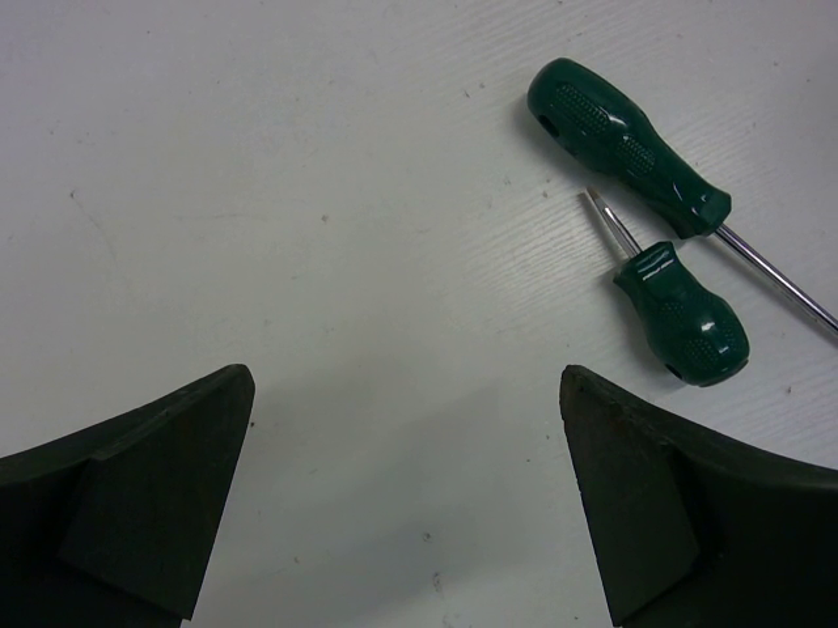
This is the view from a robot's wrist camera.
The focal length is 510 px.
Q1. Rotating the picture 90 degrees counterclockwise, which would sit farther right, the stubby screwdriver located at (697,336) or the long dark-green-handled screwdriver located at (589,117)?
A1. the stubby screwdriver

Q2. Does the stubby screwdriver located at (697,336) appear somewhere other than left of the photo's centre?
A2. yes

